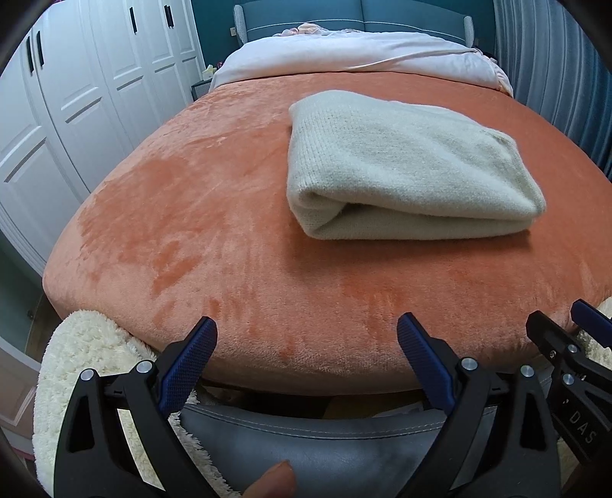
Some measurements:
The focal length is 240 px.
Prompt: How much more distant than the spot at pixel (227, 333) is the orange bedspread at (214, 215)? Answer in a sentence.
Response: The orange bedspread at (214, 215) is farther by 64 millimetres.

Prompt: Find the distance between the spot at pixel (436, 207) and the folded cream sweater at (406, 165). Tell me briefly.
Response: Just about 35 millimetres.

